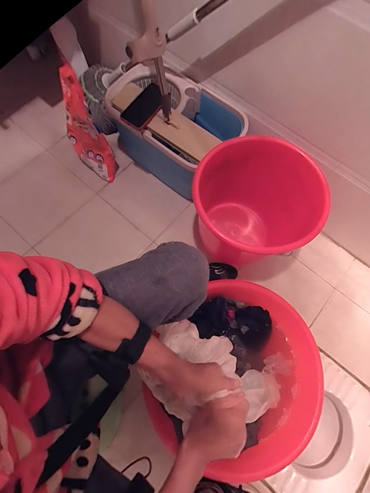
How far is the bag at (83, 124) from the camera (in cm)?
87.5
